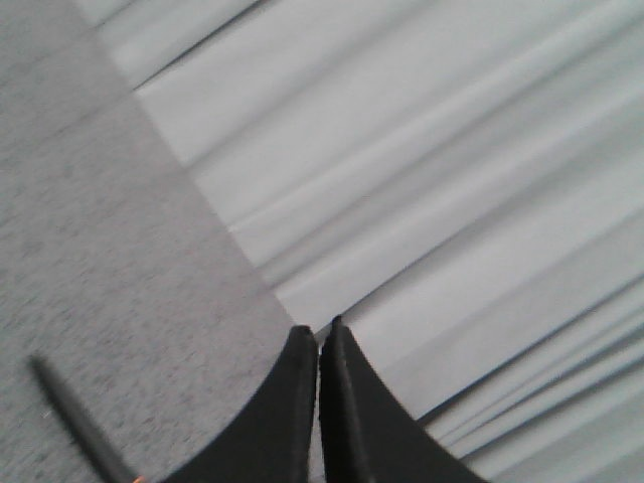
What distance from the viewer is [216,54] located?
0.531 m

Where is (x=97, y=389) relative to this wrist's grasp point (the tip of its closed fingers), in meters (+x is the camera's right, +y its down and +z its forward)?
(-0.116, 0.054, 0.142)

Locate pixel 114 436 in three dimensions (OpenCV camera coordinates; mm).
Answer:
(-105, 108, 252)

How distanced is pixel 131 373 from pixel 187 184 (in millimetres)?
308

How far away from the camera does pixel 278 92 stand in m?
0.558

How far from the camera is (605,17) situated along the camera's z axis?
1.946 ft

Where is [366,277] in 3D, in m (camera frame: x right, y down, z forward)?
(0.059, 0.074, 0.661)

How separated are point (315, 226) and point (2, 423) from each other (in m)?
0.455

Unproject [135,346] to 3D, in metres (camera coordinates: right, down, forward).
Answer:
(-0.116, 0.077, 0.308)

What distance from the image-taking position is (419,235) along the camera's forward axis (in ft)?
2.112

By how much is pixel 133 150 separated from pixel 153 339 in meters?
0.209

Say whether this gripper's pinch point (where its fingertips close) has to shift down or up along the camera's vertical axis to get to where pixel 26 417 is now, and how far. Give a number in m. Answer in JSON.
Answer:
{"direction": "down", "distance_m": 0.049}

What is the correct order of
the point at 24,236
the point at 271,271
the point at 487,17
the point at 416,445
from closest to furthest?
the point at 416,445 < the point at 24,236 < the point at 487,17 < the point at 271,271

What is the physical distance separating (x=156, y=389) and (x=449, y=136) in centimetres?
45.0

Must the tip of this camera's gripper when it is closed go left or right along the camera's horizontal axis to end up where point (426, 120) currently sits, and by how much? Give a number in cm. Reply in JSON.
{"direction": "right", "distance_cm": 12.2}

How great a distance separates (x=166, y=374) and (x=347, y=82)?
0.394 metres

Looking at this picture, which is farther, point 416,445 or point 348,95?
point 348,95

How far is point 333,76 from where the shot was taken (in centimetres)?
58.0

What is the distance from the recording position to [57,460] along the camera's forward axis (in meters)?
0.214

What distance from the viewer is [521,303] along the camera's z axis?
0.722 m

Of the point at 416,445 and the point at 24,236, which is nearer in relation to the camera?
the point at 416,445

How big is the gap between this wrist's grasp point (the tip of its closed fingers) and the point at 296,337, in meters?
0.015

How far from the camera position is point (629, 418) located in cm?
80.4

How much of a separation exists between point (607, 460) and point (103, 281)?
0.878 m

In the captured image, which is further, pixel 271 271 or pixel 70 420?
pixel 271 271

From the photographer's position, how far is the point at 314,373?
0.091 m

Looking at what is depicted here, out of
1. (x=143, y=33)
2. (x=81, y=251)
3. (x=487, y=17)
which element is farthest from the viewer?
(x=487, y=17)
